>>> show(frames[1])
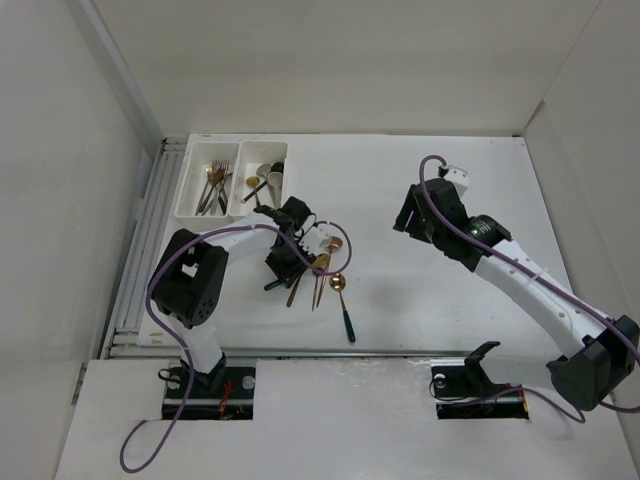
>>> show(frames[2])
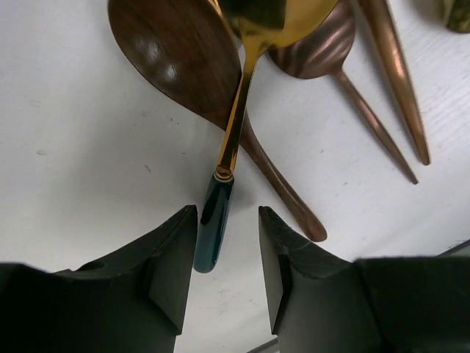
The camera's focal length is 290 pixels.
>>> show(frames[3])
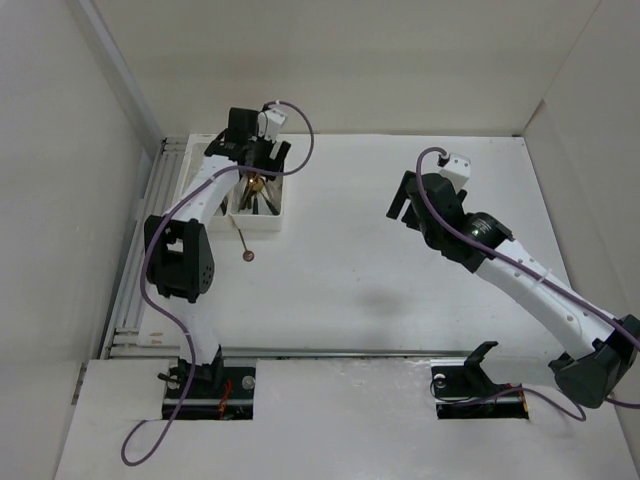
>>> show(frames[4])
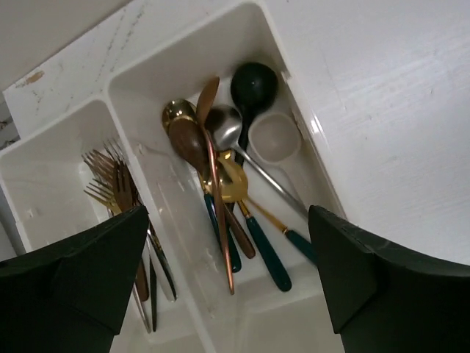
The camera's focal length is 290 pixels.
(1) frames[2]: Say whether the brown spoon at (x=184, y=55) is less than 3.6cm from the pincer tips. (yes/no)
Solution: No.
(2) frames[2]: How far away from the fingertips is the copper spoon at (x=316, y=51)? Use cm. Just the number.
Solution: 8.5
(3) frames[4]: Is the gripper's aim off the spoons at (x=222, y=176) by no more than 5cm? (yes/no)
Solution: No.
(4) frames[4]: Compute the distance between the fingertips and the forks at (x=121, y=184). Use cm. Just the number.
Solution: 20.6
